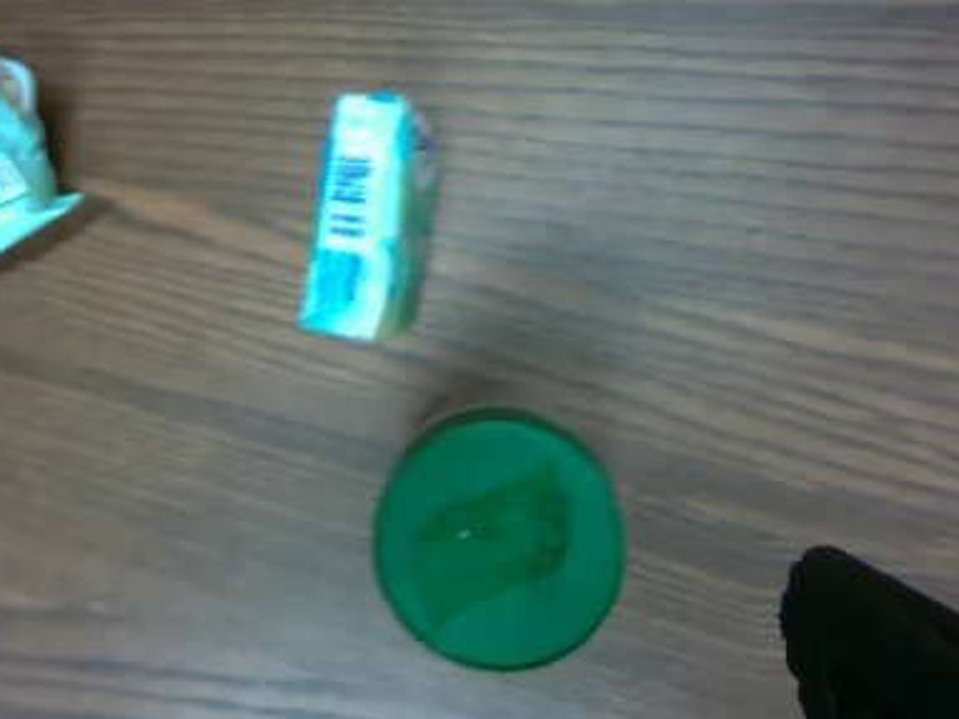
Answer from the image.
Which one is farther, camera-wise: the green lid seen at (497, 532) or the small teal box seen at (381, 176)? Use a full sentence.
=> Checking the green lid seen at (497, 532) against the small teal box seen at (381, 176), the farther from the camera turns out to be the small teal box.
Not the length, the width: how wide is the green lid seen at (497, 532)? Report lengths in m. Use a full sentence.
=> To grasp the green lid seen at (497, 532), the gripper must open about 0.063 metres.
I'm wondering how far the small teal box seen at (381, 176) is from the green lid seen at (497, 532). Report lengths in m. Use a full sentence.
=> The distance of the green lid seen at (497, 532) from the small teal box seen at (381, 176) is about 0.108 metres.
